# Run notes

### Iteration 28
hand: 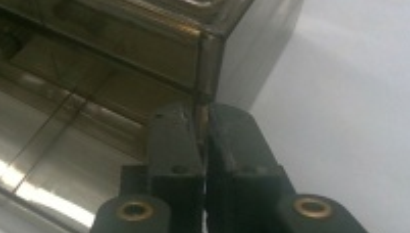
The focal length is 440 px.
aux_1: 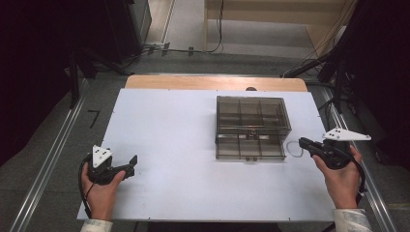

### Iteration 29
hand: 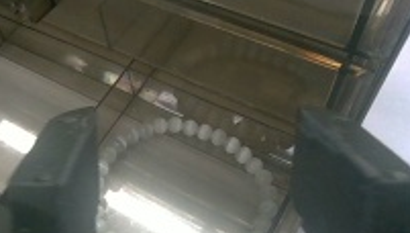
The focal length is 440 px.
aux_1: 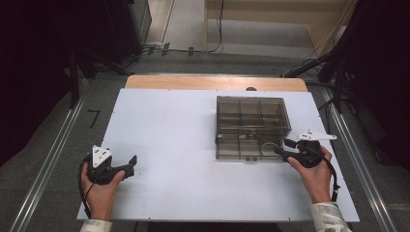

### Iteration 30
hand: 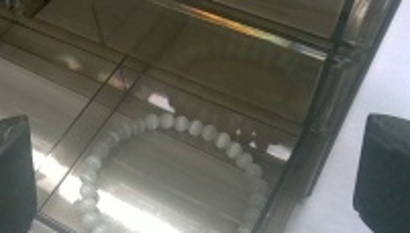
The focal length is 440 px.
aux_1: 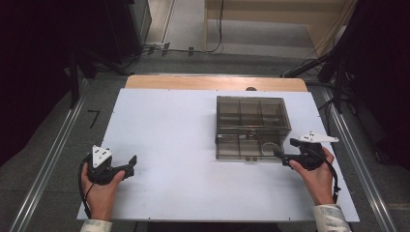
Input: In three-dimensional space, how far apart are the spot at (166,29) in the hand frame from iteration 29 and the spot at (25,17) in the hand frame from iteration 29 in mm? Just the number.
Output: 46
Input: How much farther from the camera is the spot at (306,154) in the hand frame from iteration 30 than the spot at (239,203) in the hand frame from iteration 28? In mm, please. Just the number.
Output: 57
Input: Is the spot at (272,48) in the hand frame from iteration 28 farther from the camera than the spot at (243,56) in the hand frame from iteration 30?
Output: Yes
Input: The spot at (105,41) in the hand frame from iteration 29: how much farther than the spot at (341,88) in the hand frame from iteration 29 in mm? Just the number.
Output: 46
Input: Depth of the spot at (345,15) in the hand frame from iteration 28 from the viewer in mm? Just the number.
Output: 308
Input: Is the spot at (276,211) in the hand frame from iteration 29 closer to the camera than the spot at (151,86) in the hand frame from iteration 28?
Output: Yes
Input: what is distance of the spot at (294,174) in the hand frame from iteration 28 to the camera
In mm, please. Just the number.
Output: 231
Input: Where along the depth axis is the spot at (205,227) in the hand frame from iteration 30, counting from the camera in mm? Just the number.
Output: 150
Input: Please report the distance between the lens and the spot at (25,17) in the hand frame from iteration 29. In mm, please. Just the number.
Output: 137
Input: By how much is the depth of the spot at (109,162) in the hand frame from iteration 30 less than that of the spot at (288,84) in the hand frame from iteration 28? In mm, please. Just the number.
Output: 104
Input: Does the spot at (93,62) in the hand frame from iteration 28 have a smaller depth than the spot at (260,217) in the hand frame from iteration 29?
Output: No
